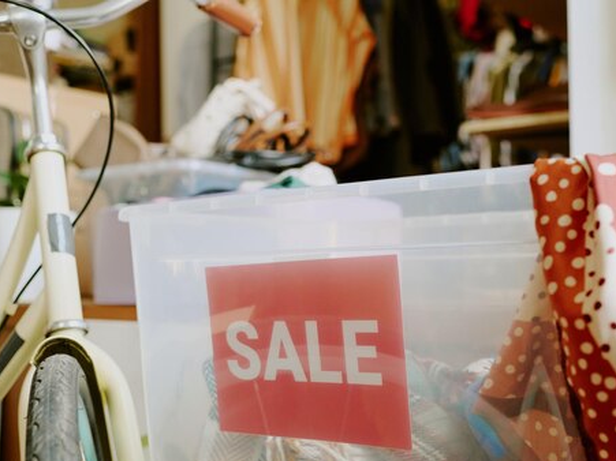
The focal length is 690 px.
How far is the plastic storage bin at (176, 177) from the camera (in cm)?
132.5
